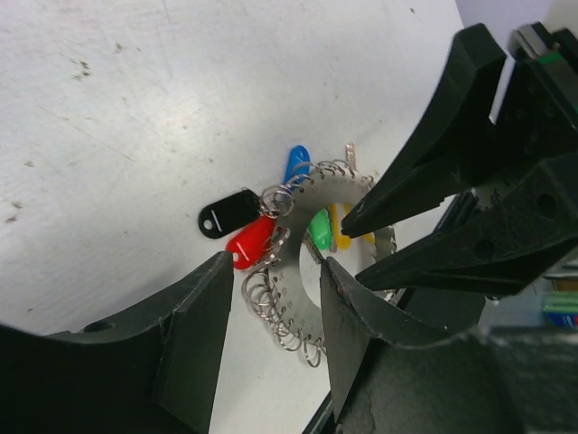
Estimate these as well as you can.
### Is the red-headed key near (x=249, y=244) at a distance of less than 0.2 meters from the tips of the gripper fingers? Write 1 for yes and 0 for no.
1

